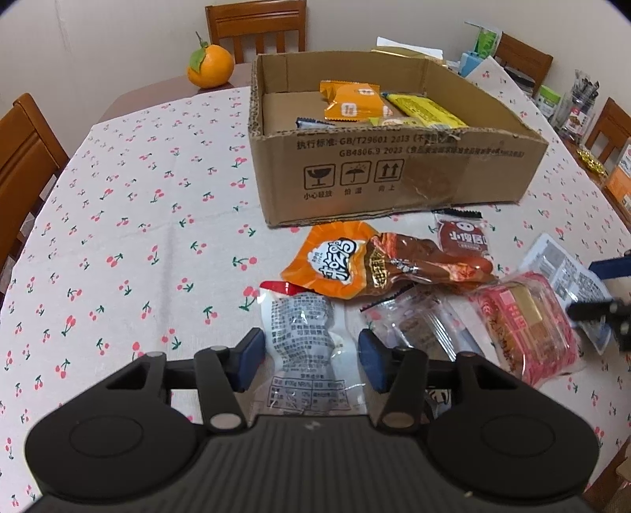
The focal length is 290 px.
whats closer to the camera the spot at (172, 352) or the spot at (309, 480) The spot at (309, 480) is closer to the camera.
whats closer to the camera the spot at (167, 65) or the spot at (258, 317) The spot at (258, 317) is closer to the camera.
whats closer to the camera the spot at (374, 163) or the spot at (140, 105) The spot at (374, 163) is closer to the camera.
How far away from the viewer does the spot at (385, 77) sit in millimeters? It's roughly 347 mm from the lens.
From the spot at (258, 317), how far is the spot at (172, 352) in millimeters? Around 59 mm.
